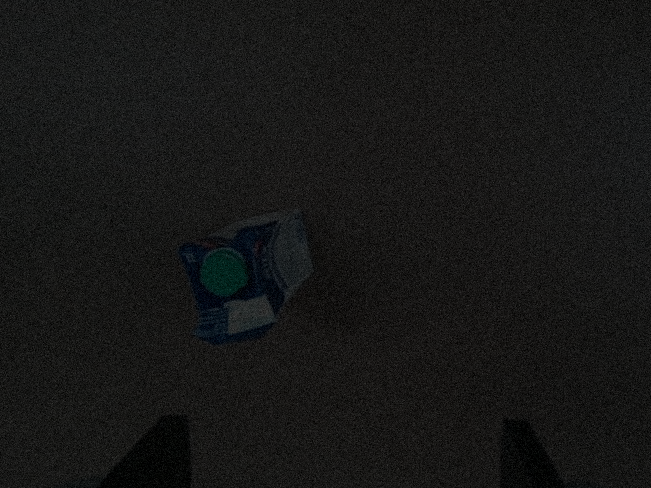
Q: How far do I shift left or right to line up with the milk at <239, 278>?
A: 0.092 m left
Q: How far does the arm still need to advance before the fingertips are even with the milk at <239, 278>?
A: 0.217 m
